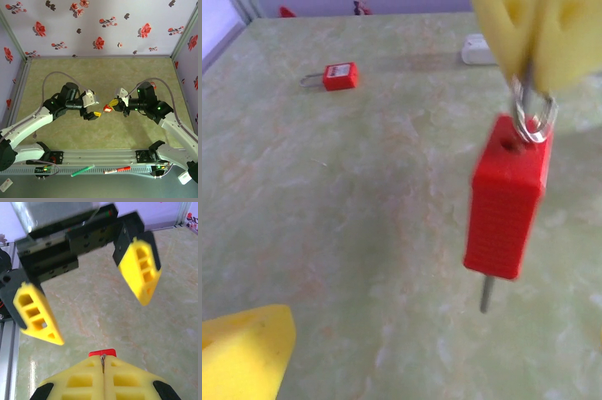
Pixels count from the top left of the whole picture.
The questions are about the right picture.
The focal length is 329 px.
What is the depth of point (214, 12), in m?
0.628
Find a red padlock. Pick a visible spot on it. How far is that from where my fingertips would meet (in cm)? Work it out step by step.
Where the fingertips would meet: at (447, 302), depth ≈ 9.5 cm
Red padlock: at (339, 76), depth ≈ 48.3 cm
Forward = object depth - fingertip depth = 48.3 - 9.5 = 38.8 cm
Right of the fingertips ≈ -15.5 cm
Down from the fingertips ≈ -21.3 cm
Total distance = √(forward² + right² + down²) = √(38.8² + (-15.5)² + (-21.3)²) = 46.9 cm
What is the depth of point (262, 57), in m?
0.580
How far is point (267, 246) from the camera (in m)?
0.356
